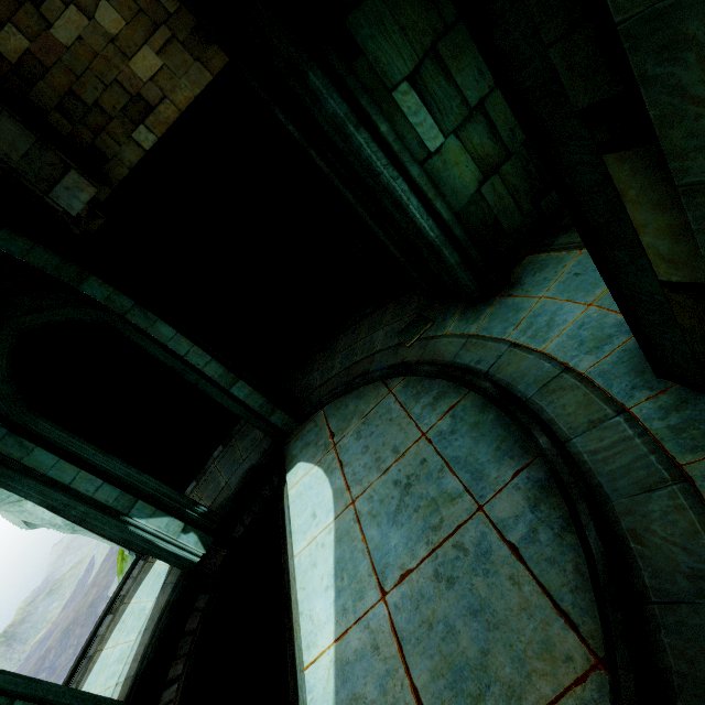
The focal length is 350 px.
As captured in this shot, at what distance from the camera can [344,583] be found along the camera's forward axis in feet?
15.8

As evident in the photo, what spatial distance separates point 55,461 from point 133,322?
298 cm

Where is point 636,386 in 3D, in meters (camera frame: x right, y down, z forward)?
(3.05, 0.36, 3.79)

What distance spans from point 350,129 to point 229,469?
29.5 ft

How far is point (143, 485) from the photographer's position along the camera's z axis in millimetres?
7730

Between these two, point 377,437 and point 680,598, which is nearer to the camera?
point 680,598

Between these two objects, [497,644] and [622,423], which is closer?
[497,644]

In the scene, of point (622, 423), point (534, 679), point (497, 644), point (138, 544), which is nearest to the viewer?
point (534, 679)

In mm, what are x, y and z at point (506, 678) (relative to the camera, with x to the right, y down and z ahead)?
(1314, 2783, 3014)

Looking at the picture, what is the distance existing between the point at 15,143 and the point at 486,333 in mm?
8308

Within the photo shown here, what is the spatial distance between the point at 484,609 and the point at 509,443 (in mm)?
1845

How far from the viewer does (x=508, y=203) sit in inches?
259

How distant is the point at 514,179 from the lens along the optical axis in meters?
6.45

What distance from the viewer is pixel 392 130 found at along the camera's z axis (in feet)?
17.9

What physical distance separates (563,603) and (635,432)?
1.75 m

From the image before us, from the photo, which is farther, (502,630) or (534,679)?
(502,630)

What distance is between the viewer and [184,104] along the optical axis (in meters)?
6.40

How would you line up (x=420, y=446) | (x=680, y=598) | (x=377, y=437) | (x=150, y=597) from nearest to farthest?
(x=680, y=598) < (x=420, y=446) < (x=377, y=437) < (x=150, y=597)

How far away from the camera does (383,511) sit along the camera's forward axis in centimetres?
518

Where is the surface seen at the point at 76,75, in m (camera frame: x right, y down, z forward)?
(-4.65, -4.67, 5.94)

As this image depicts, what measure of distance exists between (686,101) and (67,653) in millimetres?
61818

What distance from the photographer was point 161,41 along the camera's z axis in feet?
19.8

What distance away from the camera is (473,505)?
4.27m
